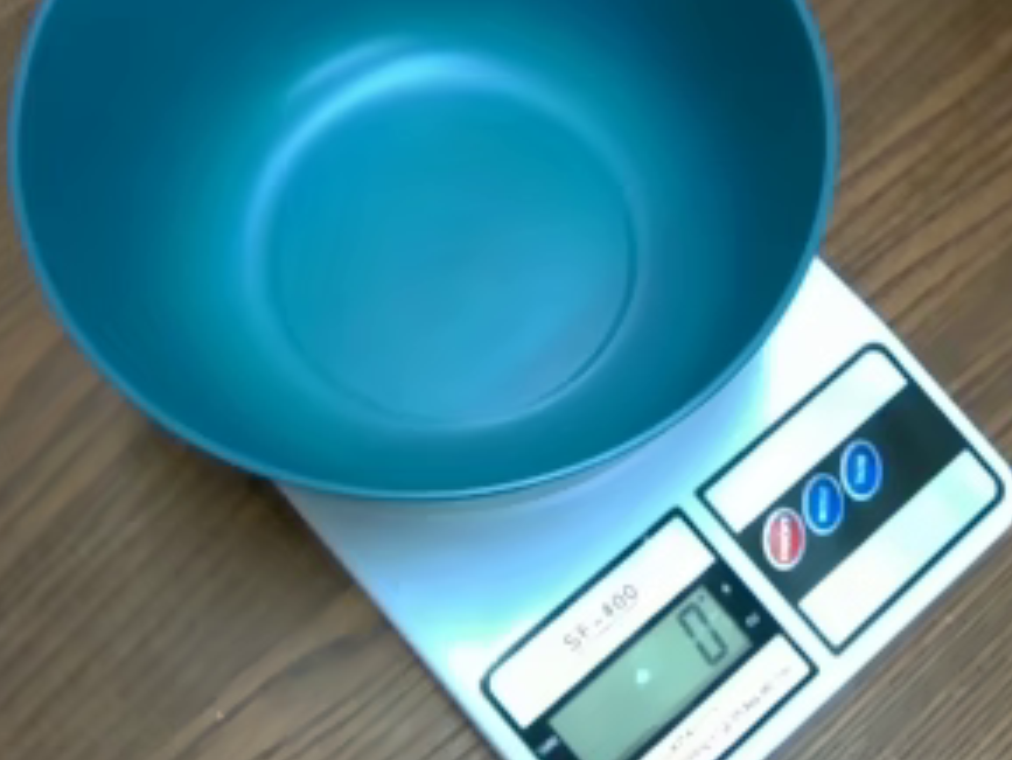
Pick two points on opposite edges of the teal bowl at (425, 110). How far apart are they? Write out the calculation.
True size ~ 16.4 cm
Edge pixels: (12, 175), (831, 175)
Size in the image = 831 - 12 = 819 px
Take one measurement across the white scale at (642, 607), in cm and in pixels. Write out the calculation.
True size ~ 15.1 cm
Edge pixels: (451, 692), (887, 329)
Size in the image = sqrt((887 - 451)**2 + (692 - 329)**2) = 567 px
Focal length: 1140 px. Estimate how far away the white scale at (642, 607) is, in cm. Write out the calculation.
Depth = focal length * true size / size in the image = 1140 * 15.1 / 567 = 30.4 cm
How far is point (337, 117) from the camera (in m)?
0.298
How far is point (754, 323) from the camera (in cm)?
22.6
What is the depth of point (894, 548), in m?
0.299
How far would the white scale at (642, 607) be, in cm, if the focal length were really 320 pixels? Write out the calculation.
Depth = focal length * true size / size in the image = 320 * 15.1 / 567 = 8.5 cm
